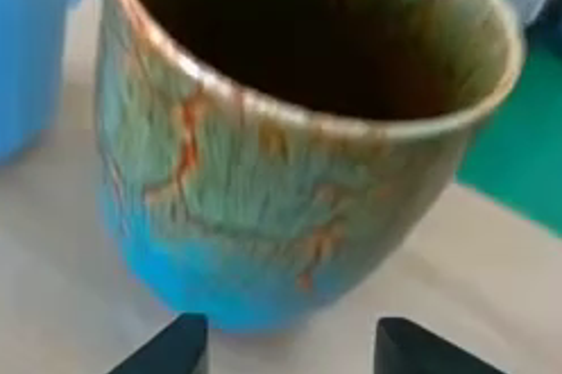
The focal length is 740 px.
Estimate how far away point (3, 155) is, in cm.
25.5
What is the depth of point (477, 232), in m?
0.301
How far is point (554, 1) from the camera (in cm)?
67.5
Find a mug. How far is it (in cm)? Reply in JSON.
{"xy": [309, 62], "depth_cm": 23.2}
